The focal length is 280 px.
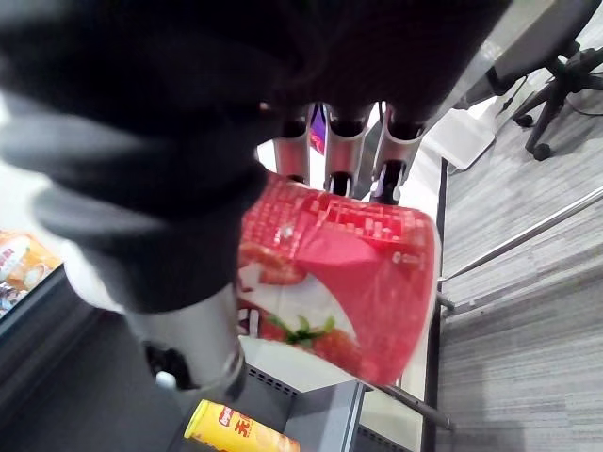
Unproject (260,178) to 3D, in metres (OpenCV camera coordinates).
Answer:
(-0.007, -0.013, 0.064)

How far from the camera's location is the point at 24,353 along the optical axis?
1.203 feet

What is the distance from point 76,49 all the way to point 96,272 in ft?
0.138

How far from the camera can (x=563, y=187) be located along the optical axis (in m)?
0.921

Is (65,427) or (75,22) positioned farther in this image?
(65,427)

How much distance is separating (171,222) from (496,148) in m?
1.592

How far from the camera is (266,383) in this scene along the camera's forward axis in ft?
2.437

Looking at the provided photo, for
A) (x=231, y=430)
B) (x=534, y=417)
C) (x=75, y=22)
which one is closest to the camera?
(x=75, y=22)

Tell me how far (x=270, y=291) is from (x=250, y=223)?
0.081ft

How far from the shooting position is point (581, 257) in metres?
0.751

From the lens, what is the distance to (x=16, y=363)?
0.359 meters

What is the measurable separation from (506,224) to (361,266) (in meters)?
1.197

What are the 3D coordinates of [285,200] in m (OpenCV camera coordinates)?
(-0.003, -0.014, 0.106)

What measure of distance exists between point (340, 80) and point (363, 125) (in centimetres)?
5.6

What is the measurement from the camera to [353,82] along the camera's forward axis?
7.3 cm

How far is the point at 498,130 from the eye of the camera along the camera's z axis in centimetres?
132.0

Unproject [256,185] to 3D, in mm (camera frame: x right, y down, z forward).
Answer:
(-8, -12, 63)

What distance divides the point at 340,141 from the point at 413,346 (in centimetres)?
9.0

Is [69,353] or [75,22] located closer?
[75,22]

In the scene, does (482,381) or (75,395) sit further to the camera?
(482,381)

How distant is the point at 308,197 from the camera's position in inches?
4.26

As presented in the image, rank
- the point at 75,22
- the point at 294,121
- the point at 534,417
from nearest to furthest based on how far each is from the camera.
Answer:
the point at 75,22
the point at 294,121
the point at 534,417

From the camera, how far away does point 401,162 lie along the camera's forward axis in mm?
128
